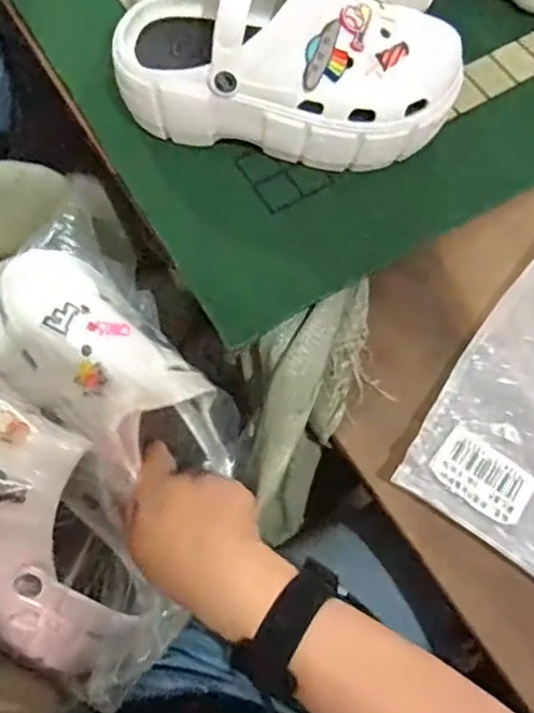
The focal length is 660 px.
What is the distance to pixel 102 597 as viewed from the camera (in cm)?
42.5

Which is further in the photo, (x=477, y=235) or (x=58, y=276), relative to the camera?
(x=477, y=235)

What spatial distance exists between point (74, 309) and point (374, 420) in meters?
0.221

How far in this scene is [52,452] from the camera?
0.415 m

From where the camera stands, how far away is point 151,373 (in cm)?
43.8

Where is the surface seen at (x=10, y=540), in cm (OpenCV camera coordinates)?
(-15.8, 11.2, 40.6)

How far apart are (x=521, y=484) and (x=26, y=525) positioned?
1.019ft

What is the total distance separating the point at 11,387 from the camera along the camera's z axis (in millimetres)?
447

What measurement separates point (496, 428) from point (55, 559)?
0.965ft

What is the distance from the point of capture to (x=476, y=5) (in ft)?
1.883

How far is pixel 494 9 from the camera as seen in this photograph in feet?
1.885

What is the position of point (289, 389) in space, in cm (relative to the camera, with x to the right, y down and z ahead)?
(1.5, 2.3, 46.4)

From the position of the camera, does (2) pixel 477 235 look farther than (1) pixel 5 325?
Yes

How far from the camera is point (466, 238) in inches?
19.97

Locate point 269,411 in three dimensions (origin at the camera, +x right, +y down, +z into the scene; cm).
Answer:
(0.2, 3.9, 46.7)

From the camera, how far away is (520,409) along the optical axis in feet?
1.470

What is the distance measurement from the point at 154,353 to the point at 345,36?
0.827 feet

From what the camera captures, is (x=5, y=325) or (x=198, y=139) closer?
(x=5, y=325)

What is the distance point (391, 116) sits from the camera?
46.5 cm

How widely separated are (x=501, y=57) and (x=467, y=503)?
37.1cm

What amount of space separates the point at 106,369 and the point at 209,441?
0.111 meters
